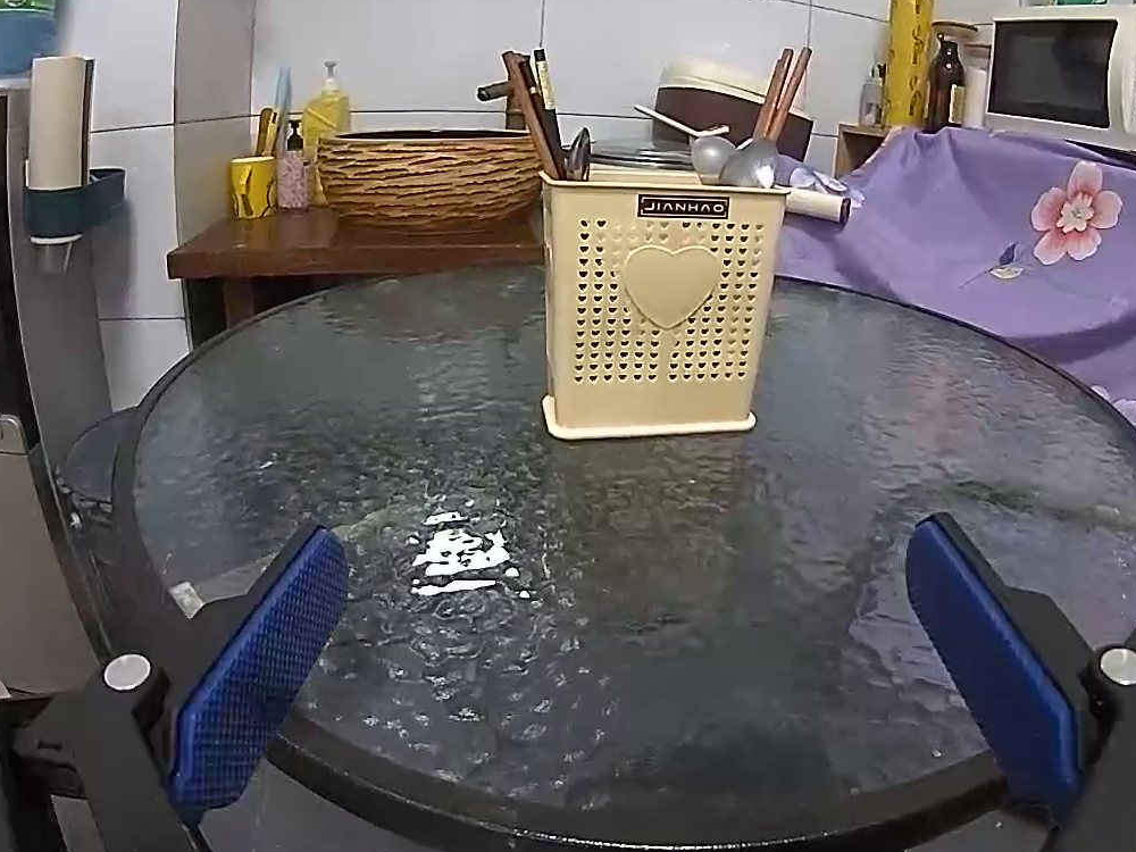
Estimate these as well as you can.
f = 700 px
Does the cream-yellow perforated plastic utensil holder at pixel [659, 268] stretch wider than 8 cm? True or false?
true
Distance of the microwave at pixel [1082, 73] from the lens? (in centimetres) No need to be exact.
92 cm
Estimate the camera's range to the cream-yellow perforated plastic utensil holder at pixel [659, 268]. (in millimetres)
395 mm
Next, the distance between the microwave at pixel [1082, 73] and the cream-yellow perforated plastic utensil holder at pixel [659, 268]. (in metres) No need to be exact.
0.98 m
